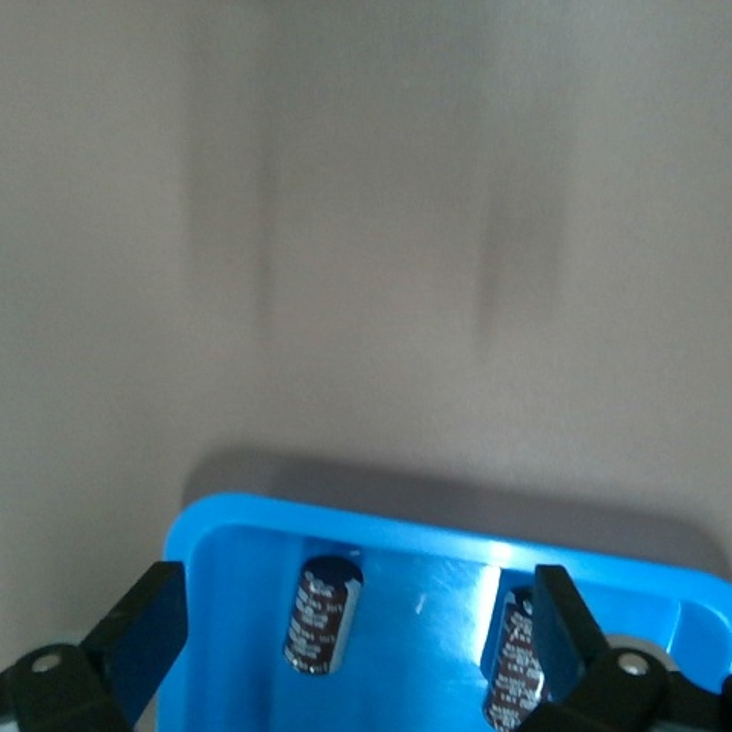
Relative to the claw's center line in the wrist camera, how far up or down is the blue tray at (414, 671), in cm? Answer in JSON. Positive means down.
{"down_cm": 10.0}

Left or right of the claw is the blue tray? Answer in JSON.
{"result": "right"}

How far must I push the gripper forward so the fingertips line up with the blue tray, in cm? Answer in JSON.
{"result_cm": 12.5}

